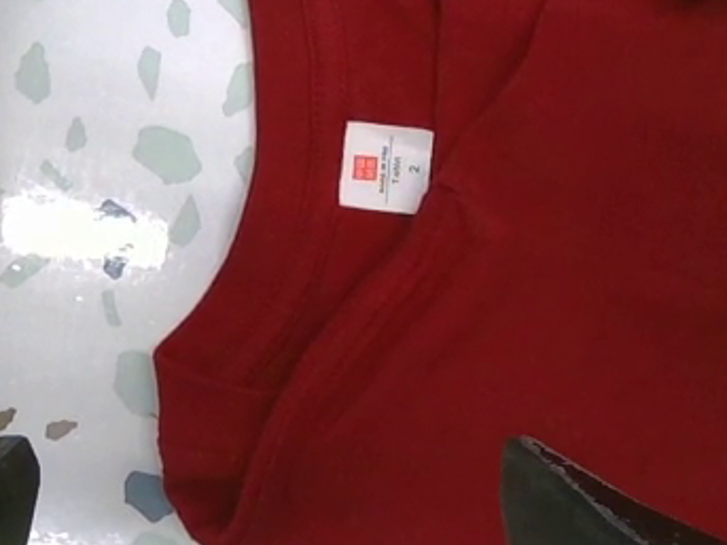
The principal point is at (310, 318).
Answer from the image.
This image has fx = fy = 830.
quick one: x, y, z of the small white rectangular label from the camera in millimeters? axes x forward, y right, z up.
(239, 23, 46)
